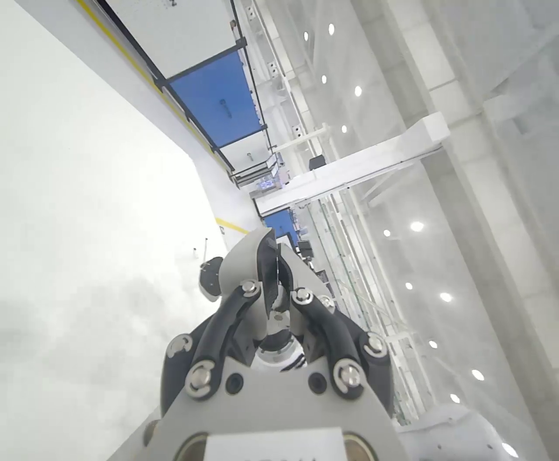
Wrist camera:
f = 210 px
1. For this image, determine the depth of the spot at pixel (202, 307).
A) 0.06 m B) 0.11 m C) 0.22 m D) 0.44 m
D)
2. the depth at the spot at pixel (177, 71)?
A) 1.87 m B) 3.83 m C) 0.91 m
A)
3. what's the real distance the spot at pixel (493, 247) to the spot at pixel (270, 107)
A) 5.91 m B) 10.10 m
A)
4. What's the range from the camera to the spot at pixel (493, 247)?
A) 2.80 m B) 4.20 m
A)
